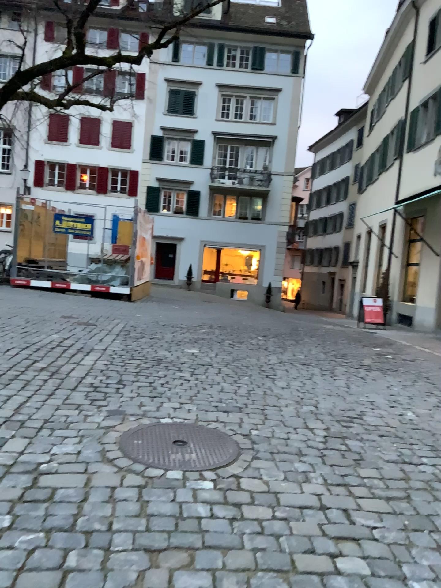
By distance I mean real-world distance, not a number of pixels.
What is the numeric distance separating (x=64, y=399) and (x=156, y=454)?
48.8 inches

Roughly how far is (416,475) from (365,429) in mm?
767

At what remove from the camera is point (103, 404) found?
12.4 ft

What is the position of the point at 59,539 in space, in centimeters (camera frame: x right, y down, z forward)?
(-67, 106, 205)

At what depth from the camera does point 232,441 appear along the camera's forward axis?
3.24m

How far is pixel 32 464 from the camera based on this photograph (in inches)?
107

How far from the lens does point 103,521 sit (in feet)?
7.19

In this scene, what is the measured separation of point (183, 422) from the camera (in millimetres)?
3527

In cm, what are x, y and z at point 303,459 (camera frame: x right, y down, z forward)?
(53, 108, 307)

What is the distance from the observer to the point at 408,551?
86.7 inches

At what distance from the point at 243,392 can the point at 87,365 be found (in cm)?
161

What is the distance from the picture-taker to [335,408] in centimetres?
424

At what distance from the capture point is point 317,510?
2.46m

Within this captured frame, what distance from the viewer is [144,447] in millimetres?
2998

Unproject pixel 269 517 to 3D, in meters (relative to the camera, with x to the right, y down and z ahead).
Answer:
(0.24, 1.11, 2.35)
